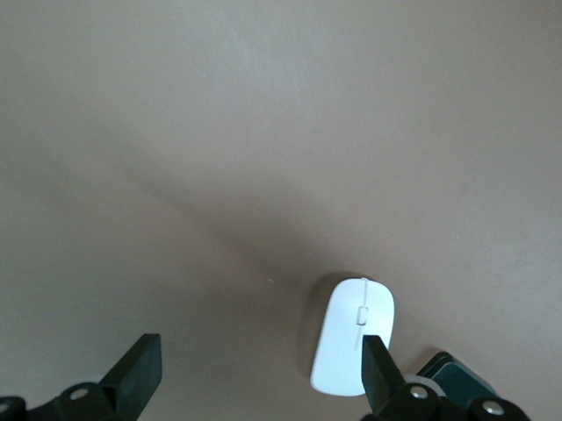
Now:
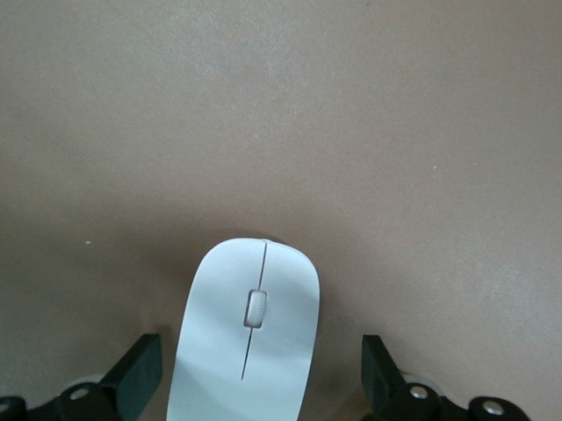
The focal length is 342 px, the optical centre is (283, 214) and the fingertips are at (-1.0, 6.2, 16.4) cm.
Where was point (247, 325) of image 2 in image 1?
[357, 324]
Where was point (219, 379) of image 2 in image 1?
[342, 351]
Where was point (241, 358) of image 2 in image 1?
[354, 340]
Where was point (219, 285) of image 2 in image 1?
[342, 303]
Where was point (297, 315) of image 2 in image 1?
[383, 319]
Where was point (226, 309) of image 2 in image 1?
[346, 315]
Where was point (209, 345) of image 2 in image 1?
[337, 334]
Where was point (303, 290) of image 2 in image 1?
[386, 307]
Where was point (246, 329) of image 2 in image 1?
[357, 326]
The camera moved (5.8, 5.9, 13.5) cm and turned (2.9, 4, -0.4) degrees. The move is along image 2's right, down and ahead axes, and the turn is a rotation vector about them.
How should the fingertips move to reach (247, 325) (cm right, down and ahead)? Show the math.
Same point in image 1: (357, 324)
Lens distortion: small
Without the rotation = (357, 324) rotated by (-2.9, -4, 0.4) degrees = (333, 342)
Shift in x = 333 − 247 = 86 px
Pixels from centre = 333 − 283 = 50 px
Depth = (focal length × move right − pixels from centre × move ahead) ÷ shift = (342 × 5.8 − 50 × 13.5) ÷ 86 = (1983.6 − 675) ÷ 86 = 1308.6 ÷ 86 = 15.2 cm
Right of the camera = (x − centre x) × depth ÷ focal length = (247 − 283) × 15.2 ÷ 342 = -1.6 cm
Down from the camera = (y − centre y) × depth ÷ focal length = (325 − 214) × 15.2 ÷ 342 = 4.9 cm
From the fingertips = (right, down, depth) − fingertips = (-1.6, 4.9, 15.2) − (-1.0, 6.2, 16.4) = (-0.6, -1.3, -1.2) cm
Would closing now pinch that exact spot? maybe
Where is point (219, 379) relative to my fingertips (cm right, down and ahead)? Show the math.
Same point in image 1: (342, 351)
Lens distortion: small
Without the rotation = (342, 351) rotated by (-2.9, -4, 0.4) degrees = (318, 370)
Shift in x = 318 − 219 = 99 px
Pixels from centre = 318 − 283 = 35 px
Depth = (focal length × move right − pixels from centre × move ahead) ÷ shift = (342 × 5.8 − 35 × 13.5) ÷ 99 = (1983.6 − 472.5) ÷ 99 = 1511.1 ÷ 99 = 15.3 cm
Right of the camera = (x − centre x) × depth ÷ focal length = (219 − 283) × 15.3 ÷ 342 = -2.9 cm
Down from the camera = (y − centre y) × depth ÷ focal length = (379 − 214) × 15.3 ÷ 342 = 7.4 cm
From the fingertips = (right, down, depth) − fingertips = (-2.9, 7.4, 15.3) − (-1.0, 6.2, 16.4) = (-1.9, 1.2, -1.1) cm
Would closing now pinch that exact spot? maybe
